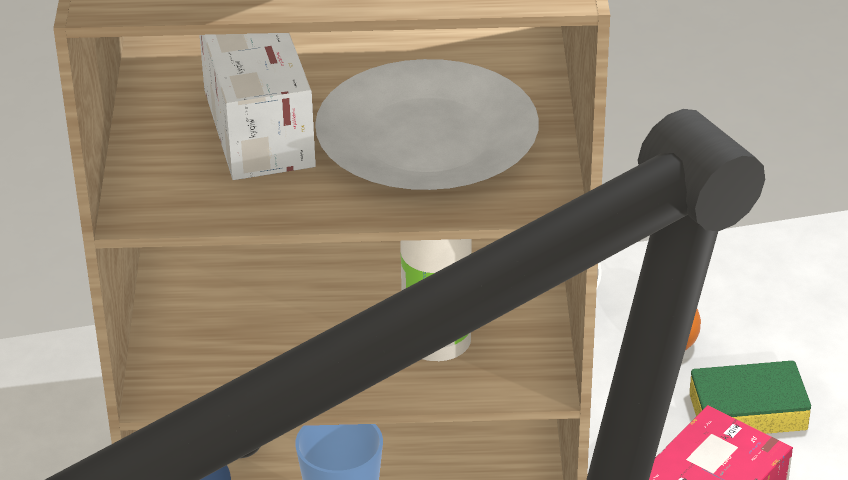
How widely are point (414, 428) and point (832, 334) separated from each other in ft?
1.435

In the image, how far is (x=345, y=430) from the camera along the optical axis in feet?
6.286

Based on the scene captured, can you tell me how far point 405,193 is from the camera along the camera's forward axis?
170.2 cm

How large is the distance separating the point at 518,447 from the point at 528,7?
59.4 cm

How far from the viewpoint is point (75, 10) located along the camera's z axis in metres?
1.559

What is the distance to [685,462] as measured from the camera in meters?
1.932

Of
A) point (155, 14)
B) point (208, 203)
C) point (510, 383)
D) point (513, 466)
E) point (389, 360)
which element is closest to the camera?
point (389, 360)

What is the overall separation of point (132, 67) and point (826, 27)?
237.6 centimetres

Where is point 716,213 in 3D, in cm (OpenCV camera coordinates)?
(18.8, -1.7, 139.8)

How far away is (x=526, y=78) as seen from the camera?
182.3 centimetres

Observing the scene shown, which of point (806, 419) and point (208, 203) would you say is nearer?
point (208, 203)

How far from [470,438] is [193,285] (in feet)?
1.020

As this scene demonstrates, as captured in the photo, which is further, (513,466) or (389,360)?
(513,466)

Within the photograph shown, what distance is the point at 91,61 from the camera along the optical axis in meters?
1.671

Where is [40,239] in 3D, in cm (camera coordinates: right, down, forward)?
(-62.2, -0.1, 353.2)

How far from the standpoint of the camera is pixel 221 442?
1.278m

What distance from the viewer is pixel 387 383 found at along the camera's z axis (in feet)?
5.955
